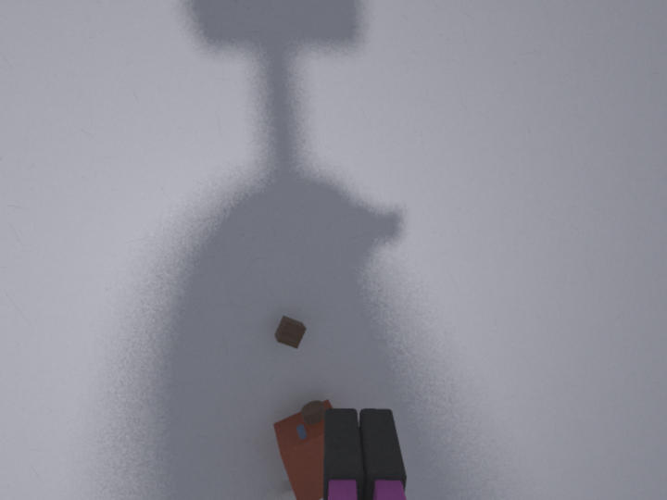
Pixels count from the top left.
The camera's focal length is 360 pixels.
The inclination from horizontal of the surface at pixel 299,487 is 0 deg.
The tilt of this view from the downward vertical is 18 deg.
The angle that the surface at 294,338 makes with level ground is 0 deg.
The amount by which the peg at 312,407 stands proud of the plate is 1.1 cm.
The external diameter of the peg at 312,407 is 2.5 cm.
